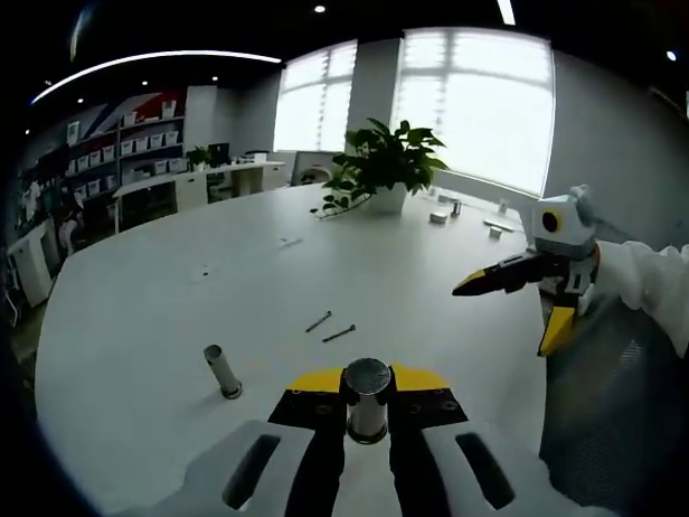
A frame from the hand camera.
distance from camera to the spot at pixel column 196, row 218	28.1 inches
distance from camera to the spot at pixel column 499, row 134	68.1 inches
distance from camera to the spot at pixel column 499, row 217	43.8 inches
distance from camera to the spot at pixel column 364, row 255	20.8 inches
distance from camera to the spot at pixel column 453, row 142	81.5 inches
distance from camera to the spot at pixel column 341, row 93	109.5 inches
